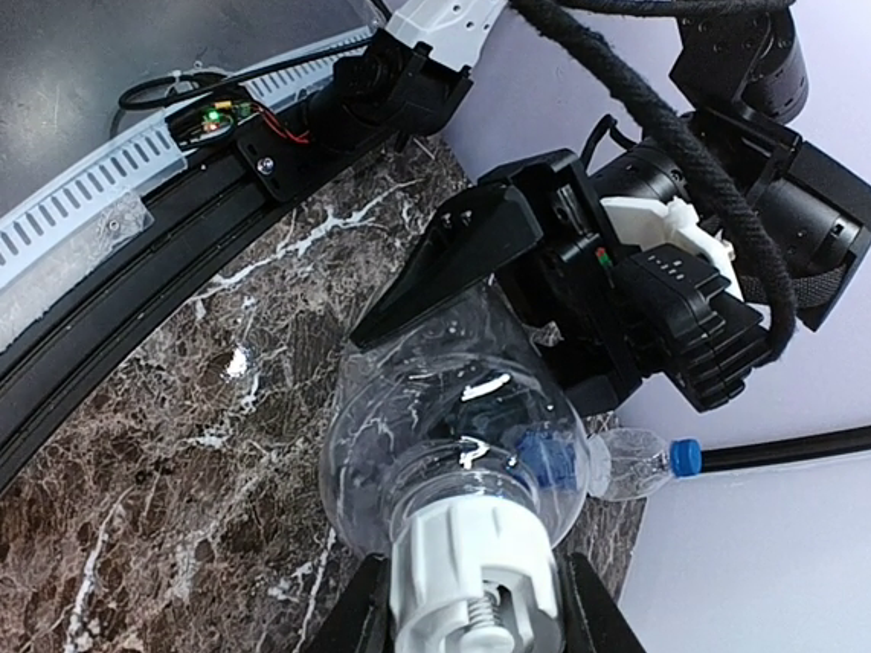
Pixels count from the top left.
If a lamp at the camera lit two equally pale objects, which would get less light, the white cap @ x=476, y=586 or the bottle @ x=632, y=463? the bottle
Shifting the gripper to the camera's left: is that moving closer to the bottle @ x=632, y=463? no
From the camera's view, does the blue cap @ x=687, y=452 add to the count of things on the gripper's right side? yes
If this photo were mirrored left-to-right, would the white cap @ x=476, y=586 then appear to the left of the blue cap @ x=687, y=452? no
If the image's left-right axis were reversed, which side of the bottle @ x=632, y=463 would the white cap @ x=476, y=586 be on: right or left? right
